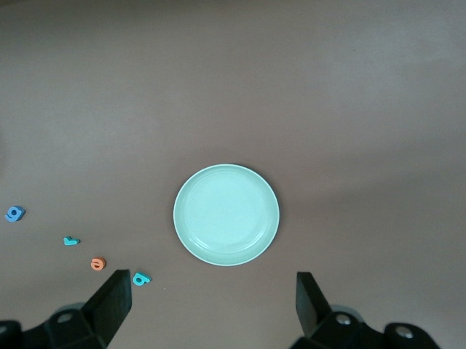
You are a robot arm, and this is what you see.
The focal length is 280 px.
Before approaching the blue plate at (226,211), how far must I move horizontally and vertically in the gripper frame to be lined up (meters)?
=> left 0.003, down 0.053
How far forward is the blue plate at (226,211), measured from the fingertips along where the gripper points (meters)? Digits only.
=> 0.380
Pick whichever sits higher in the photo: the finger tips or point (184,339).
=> the finger tips
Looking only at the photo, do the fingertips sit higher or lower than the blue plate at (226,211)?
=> lower
